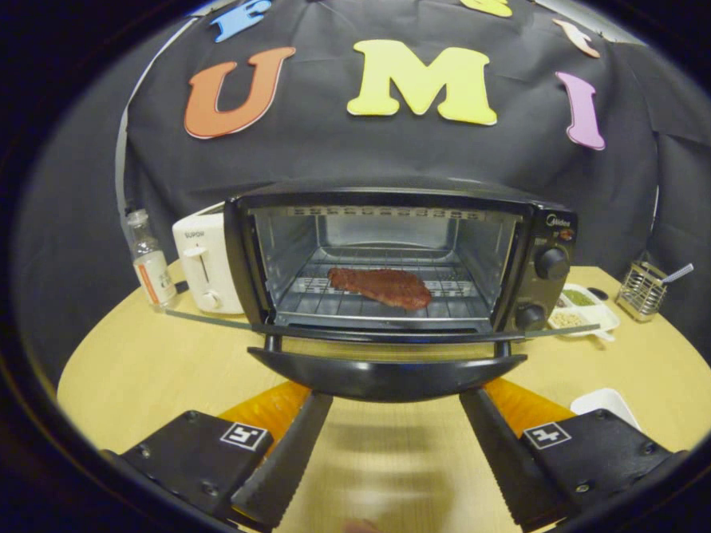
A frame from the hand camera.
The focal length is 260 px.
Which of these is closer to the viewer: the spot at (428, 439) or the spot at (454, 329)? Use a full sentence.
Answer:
Between the spot at (428, 439) and the spot at (454, 329), the one that comes first in depth is the spot at (428, 439).
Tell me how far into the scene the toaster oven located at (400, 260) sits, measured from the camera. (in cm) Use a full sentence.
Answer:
Measured from the camera, the toaster oven located at (400, 260) is 41.7 cm away.
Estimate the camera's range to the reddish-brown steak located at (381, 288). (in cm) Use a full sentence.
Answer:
From the viewpoint of this photo, the reddish-brown steak located at (381, 288) is 29.6 cm away.
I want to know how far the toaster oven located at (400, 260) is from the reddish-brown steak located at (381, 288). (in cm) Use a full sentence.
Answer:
Going straight from the toaster oven located at (400, 260) to the reddish-brown steak located at (381, 288) covers 13.4 cm.
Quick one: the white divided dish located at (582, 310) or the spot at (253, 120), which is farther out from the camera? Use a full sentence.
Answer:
Of the spot at (253, 120) and the white divided dish located at (582, 310), the more remote from the camera is the spot at (253, 120).
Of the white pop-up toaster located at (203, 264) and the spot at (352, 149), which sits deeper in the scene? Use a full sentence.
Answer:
Between the spot at (352, 149) and the white pop-up toaster located at (203, 264), the one that lies farther from the camera is the spot at (352, 149).
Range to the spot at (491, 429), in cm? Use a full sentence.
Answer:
The camera sees the spot at (491, 429) at a depth of 7.3 cm.
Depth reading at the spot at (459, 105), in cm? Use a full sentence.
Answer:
In camera coordinates, the spot at (459, 105) has a depth of 45.0 cm.
